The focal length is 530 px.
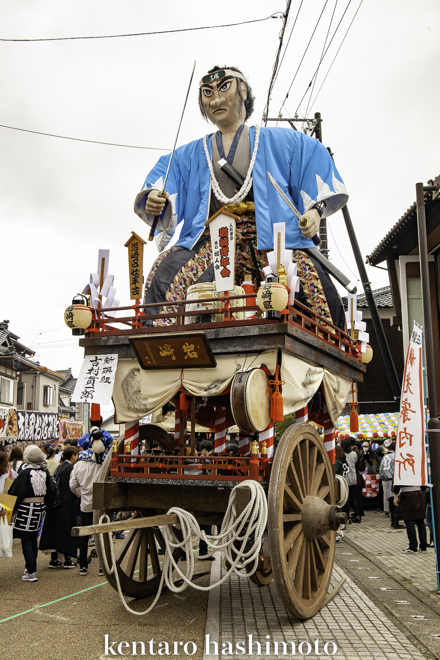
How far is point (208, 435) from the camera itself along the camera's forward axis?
13.3 meters

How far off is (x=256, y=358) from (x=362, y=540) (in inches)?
262

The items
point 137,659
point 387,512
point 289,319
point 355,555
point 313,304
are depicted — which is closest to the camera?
point 137,659

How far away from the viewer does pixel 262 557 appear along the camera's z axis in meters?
5.14

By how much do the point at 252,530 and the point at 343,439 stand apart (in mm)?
8238

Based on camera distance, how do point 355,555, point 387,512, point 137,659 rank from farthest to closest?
point 387,512 > point 355,555 > point 137,659

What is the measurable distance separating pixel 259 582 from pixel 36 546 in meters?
2.93

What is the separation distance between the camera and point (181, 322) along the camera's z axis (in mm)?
5141

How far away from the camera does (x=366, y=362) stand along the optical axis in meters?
7.29

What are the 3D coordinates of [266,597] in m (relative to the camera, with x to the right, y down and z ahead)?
(0.51, 2.92, 5.76)

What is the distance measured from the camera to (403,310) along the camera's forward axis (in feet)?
46.3

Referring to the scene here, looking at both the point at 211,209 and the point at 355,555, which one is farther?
the point at 355,555

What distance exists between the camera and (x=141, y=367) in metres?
5.20

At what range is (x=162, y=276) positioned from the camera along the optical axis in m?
6.38

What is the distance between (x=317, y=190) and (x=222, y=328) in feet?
8.32

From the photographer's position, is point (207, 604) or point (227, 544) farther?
point (207, 604)

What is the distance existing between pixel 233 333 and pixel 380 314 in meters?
17.1

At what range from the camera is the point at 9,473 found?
8.05m

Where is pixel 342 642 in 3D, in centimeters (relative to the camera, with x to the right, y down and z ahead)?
(99, 254, 427)

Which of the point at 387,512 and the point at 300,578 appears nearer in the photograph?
the point at 300,578

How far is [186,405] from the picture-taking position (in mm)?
5797

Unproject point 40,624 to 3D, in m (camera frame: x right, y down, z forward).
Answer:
(-1.63, 2.68, 4.78)

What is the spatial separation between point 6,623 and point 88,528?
192 cm
